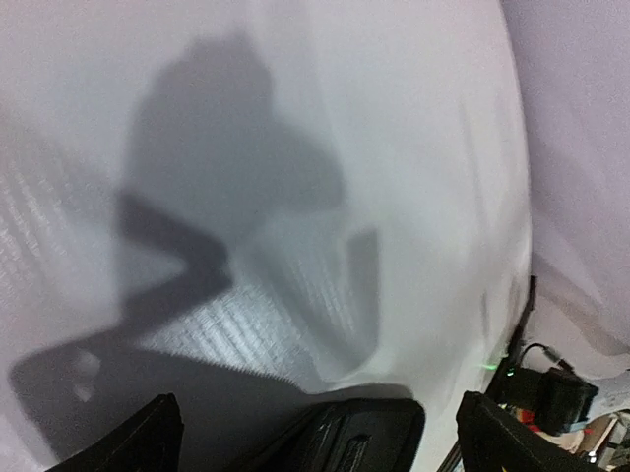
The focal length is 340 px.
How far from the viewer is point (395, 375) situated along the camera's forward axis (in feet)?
0.645

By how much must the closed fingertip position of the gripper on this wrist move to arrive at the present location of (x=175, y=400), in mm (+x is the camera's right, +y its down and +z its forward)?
(-44, -2, 2)

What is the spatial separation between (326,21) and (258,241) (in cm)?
9.5

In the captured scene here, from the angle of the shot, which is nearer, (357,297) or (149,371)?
(149,371)

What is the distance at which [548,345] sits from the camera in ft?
1.791

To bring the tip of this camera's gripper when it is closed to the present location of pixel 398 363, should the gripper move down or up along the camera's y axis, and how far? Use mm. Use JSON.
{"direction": "down", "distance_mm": 24}

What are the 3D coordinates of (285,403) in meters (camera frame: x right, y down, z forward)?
(-0.009, 0.072, 0.134)

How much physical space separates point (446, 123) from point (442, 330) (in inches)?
5.90

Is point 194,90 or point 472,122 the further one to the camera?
point 472,122

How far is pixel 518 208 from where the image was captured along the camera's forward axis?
35.8cm

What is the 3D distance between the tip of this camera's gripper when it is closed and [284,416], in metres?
0.051

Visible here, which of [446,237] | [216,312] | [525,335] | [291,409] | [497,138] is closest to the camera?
[216,312]

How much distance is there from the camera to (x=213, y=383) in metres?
0.109

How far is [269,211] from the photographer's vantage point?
0.381ft

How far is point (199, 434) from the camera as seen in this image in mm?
107

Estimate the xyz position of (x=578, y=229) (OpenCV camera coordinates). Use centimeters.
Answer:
(44.6, -1.3, 42.9)

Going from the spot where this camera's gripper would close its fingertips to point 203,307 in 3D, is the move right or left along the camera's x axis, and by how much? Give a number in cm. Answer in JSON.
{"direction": "left", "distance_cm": 3.6}

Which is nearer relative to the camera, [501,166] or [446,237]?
[446,237]

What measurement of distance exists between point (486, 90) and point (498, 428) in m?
0.278

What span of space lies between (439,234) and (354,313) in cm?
8.9

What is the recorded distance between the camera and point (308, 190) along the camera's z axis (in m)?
0.127

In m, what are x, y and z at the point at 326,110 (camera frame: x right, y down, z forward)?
(0.008, -0.050, 0.128)

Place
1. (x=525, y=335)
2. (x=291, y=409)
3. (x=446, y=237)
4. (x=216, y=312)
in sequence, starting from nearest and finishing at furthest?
(x=216, y=312)
(x=291, y=409)
(x=446, y=237)
(x=525, y=335)

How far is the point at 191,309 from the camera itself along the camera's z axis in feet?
0.330

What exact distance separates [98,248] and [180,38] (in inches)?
2.58

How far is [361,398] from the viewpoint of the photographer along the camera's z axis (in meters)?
0.173

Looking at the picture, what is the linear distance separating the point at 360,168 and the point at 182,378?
4.35 inches
